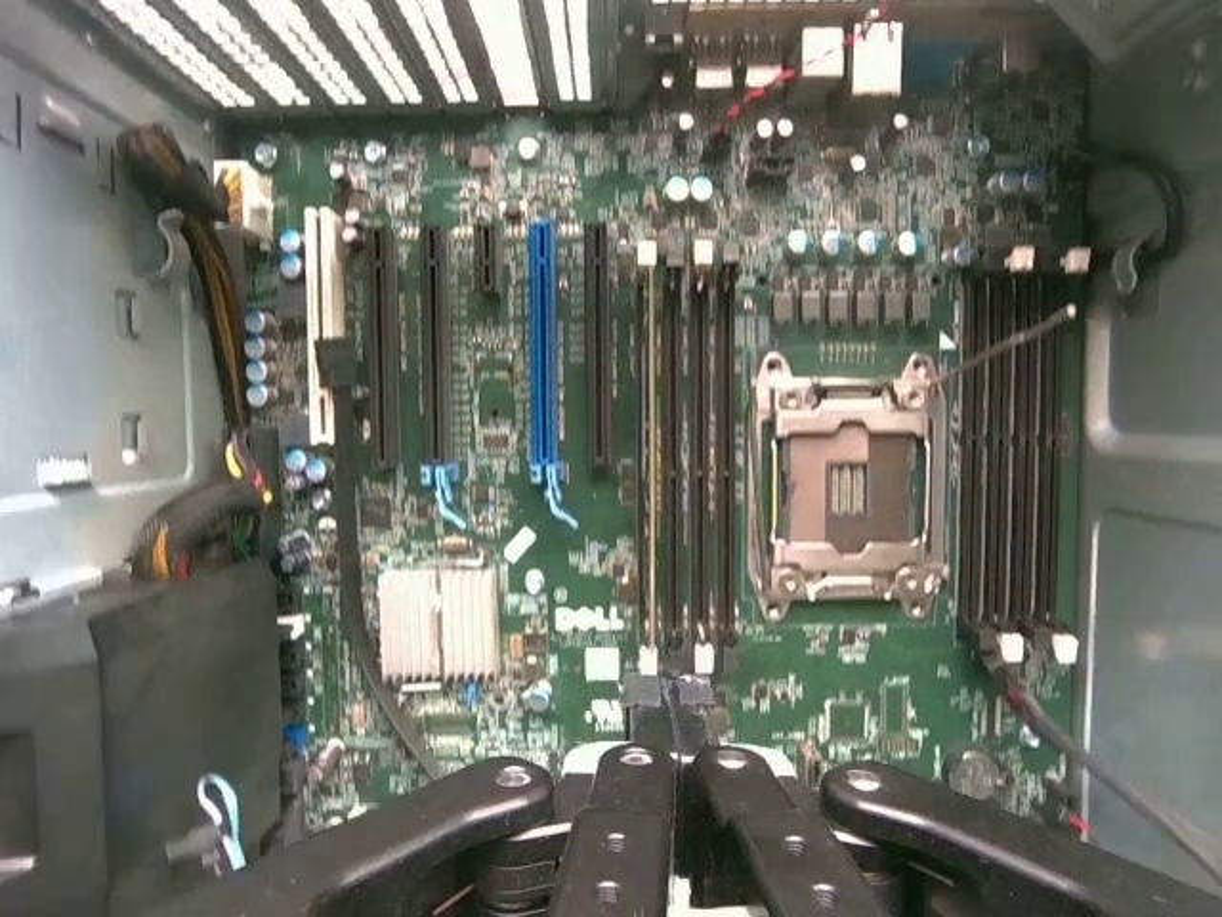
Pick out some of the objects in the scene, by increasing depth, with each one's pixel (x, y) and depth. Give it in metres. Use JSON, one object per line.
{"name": "black cable", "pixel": [1175, 826], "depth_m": 0.217}
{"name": "black cable", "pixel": [151, 155], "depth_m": 0.220}
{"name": "black cable", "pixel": [1163, 178], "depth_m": 0.247}
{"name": "black cable", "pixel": [335, 358], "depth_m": 0.268}
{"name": "white PCI slot", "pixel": [325, 302], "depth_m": 0.275}
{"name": "black PCIe slot", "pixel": [596, 239], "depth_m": 0.280}
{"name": "black RAM slot", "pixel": [487, 241], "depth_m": 0.281}
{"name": "black PCIe slot", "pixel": [434, 241], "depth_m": 0.281}
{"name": "blue PCIe slot", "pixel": [545, 465], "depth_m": 0.281}
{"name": "black PCIe slot", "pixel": [384, 312], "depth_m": 0.281}
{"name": "black PCIe slot", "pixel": [699, 293], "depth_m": 0.285}
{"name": "black PCIe slot", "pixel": [724, 375], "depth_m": 0.288}
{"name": "green computer motherboard", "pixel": [564, 331], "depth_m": 0.289}
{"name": "silver CPU socket", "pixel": [846, 501], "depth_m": 0.289}
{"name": "black PCIe slot", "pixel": [674, 629], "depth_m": 0.290}

